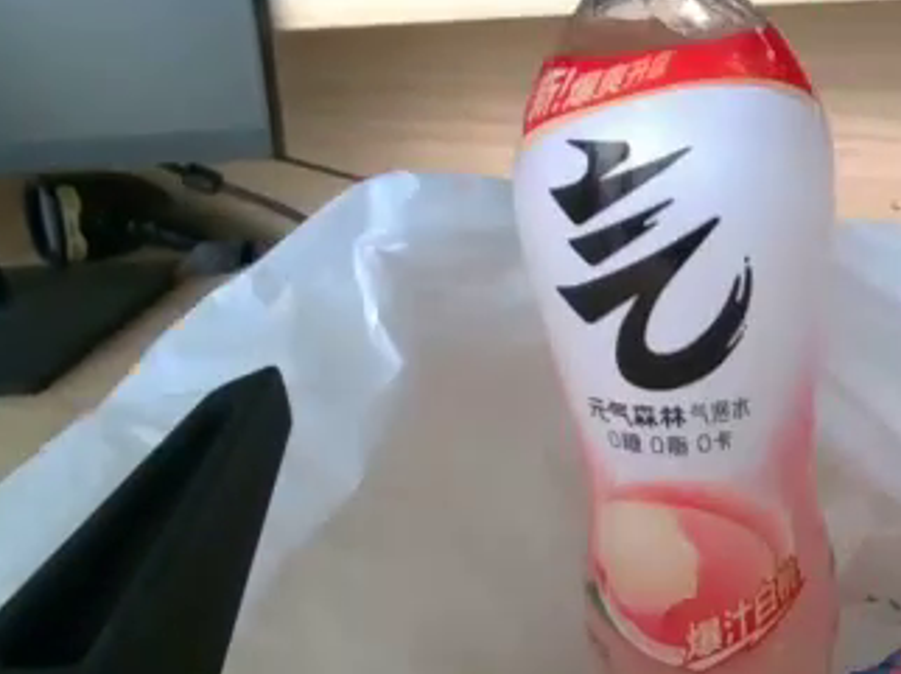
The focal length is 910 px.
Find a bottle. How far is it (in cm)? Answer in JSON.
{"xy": [672, 174], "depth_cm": 15.9}
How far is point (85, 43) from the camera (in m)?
0.466
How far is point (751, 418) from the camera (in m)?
0.183
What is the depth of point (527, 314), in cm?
25.2
